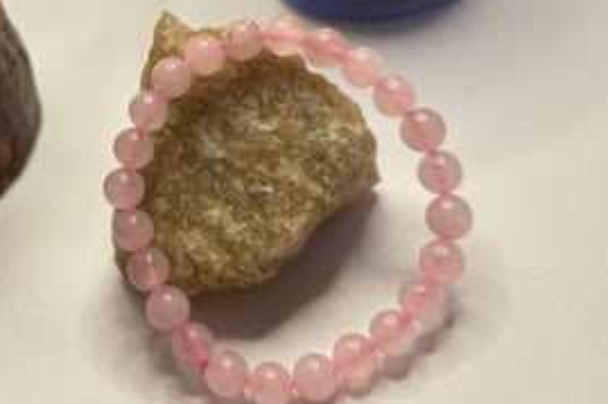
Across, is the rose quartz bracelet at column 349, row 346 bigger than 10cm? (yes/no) No
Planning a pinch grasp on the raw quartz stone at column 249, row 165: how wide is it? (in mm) 49mm
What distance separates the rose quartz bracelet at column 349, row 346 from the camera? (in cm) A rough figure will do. 32cm
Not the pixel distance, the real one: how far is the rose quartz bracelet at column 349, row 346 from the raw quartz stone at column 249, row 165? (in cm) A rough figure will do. 4cm
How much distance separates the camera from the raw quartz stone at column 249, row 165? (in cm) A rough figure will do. 34cm
